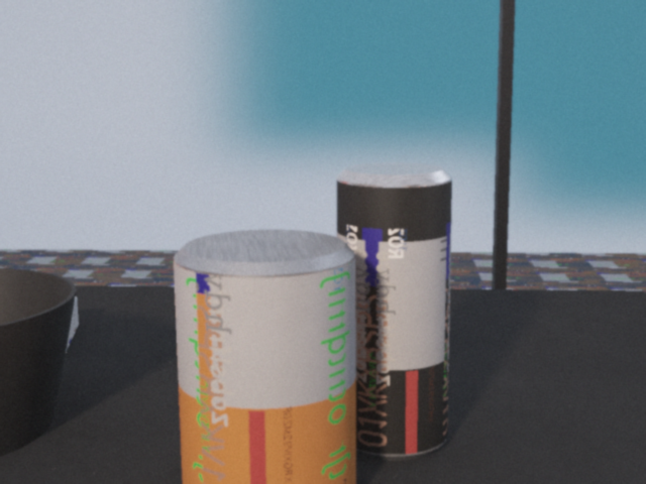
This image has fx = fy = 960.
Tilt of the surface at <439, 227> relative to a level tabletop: 90°
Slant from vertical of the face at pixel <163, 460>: 90°
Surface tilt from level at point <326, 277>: 90°
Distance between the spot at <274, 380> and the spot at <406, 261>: 4 inches
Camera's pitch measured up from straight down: 78°
